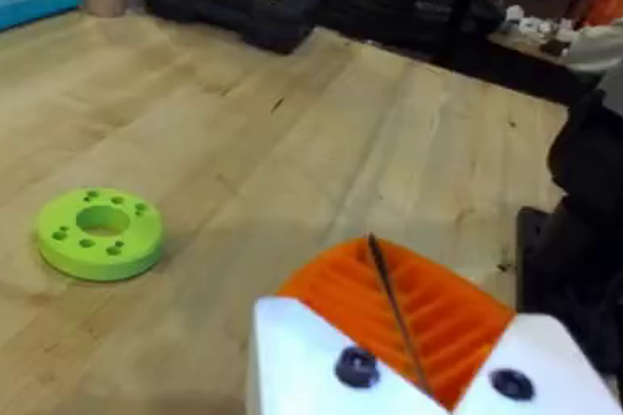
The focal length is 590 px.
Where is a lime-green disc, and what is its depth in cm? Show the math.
Location: (99, 226)
Edge pixels: (36, 234), (161, 234)
Size in pixels = 161 - 36 = 125 px
Physical size ≈ 8.4 cm
Depth = focal length · physical size / size in pixels = 590 · 8.4 / 125 = 39.6 cm
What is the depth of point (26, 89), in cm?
60.8
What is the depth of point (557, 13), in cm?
204.6
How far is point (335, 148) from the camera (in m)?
0.624
